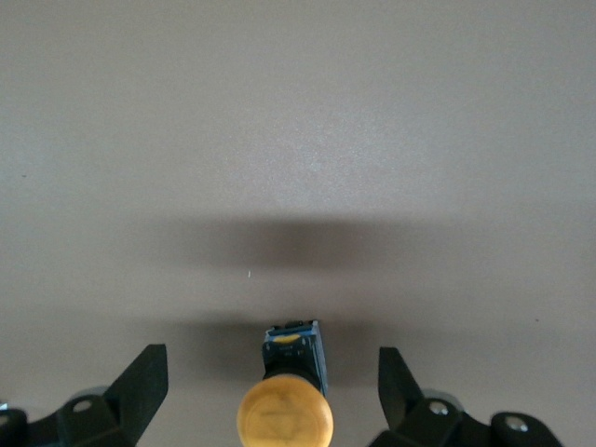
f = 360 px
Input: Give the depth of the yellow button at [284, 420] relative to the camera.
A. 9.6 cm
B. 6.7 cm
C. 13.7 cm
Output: C
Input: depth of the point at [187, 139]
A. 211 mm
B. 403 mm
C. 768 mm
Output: A
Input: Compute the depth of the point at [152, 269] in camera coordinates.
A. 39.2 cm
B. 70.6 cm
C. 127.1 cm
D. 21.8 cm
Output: D
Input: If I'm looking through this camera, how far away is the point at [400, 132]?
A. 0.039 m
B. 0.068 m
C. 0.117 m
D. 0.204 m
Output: D
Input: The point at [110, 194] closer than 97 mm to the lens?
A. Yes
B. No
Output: B
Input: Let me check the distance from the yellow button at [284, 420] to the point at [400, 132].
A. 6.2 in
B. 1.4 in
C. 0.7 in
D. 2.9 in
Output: A
